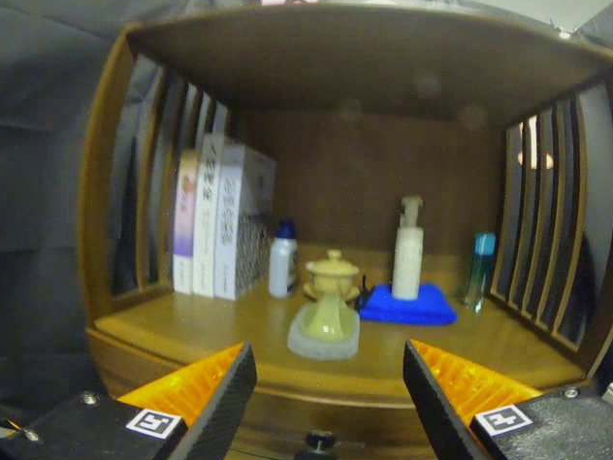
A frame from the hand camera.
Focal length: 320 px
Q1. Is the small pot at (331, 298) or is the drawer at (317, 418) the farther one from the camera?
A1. The small pot

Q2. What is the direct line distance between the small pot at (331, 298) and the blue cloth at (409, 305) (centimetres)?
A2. 13.9cm

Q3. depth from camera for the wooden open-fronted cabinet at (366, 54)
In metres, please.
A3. 0.299m

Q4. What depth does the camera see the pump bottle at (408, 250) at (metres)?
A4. 0.468m

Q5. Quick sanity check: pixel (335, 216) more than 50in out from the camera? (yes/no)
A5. No

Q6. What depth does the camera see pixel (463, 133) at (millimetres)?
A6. 510mm

